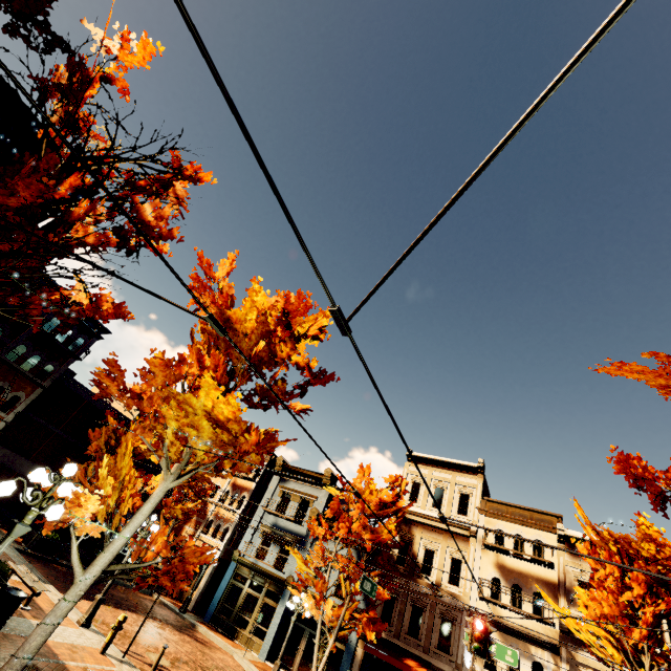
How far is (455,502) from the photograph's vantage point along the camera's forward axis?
21844mm

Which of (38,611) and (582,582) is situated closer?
(38,611)

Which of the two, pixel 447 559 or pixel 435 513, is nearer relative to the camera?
pixel 447 559

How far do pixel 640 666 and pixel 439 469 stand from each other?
11.8 meters

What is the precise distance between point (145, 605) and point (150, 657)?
29.3 ft

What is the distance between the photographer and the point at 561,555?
17781 mm

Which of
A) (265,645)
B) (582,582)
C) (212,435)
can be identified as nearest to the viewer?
(212,435)

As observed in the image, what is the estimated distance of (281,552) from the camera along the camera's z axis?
23906 mm

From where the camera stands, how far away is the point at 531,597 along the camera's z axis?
17359 millimetres

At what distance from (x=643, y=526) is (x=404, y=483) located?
412 inches

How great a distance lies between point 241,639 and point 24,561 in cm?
1315

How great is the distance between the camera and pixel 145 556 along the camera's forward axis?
27.0 ft

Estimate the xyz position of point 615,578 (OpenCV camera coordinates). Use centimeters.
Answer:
(1018, 881, 1218)

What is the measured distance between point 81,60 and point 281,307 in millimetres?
5857

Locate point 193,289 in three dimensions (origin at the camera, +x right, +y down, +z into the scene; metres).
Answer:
(-4.22, -1.36, 9.98)

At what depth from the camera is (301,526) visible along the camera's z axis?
24.5 m

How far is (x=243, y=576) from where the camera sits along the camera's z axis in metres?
23.5

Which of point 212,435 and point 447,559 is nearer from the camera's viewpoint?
point 212,435

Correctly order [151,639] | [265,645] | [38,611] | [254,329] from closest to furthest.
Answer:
[254,329] < [38,611] < [151,639] < [265,645]

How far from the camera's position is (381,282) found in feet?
6.32

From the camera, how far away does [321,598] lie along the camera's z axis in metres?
16.8

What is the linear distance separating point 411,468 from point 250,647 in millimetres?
14761

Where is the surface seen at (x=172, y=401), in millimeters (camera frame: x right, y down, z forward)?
(-3584, 1440, 7375)
